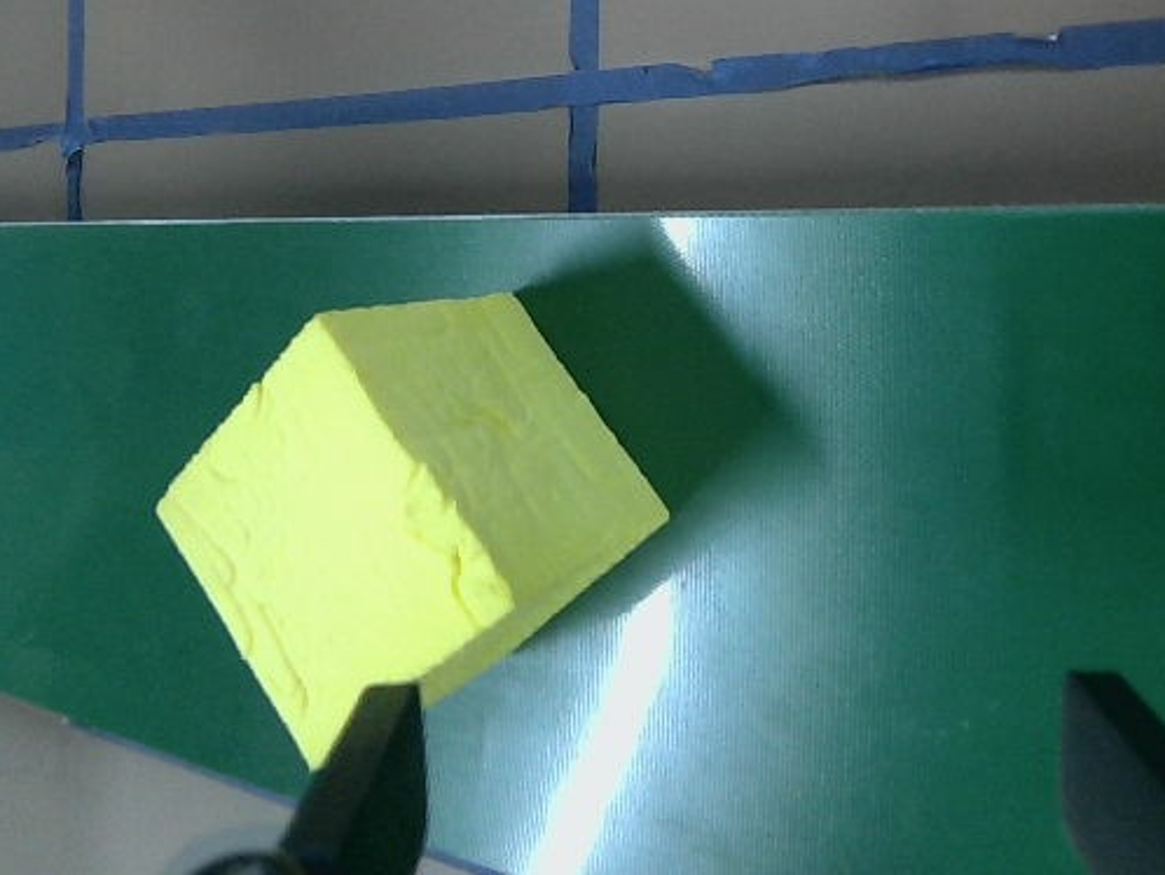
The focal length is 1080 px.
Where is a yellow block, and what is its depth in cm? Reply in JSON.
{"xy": [417, 513], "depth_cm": 18.8}
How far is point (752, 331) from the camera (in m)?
0.21
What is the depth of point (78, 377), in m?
0.32
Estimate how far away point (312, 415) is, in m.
0.20
